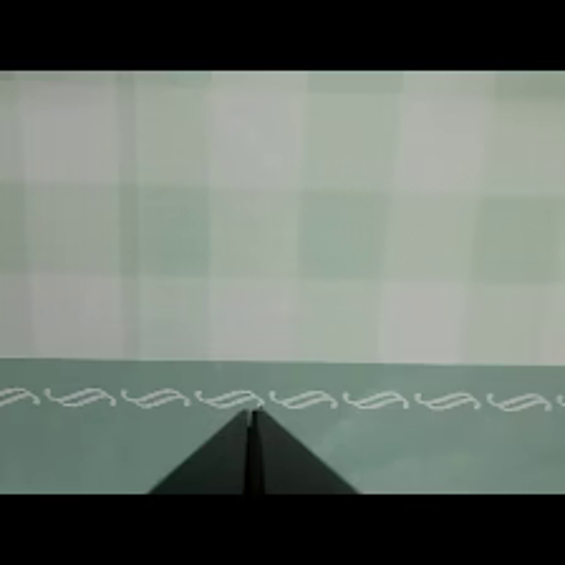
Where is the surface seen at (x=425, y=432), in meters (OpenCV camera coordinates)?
(0.101, 0.067, 0.325)

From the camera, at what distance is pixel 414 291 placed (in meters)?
0.306

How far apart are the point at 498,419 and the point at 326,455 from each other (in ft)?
0.322

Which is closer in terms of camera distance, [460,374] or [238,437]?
[238,437]

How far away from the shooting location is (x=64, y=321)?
0.988 ft

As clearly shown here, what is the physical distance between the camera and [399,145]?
0.285m

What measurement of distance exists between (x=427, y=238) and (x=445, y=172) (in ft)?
0.110

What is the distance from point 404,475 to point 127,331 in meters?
0.176

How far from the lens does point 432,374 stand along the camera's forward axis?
318 millimetres

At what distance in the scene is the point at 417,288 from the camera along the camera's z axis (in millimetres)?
306

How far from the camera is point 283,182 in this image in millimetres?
288

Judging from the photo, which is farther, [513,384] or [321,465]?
[513,384]

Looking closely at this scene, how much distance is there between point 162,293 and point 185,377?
1.87 inches

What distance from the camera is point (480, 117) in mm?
283

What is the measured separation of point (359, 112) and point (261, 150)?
51mm

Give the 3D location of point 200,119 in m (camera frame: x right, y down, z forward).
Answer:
(-0.021, -0.093, 0.277)

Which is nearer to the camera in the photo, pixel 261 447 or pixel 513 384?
pixel 261 447

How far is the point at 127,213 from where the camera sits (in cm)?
28.8

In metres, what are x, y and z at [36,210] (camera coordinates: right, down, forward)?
(-0.103, -0.051, 0.285)

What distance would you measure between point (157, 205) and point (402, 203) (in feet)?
0.405

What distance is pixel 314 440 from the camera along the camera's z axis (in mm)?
324
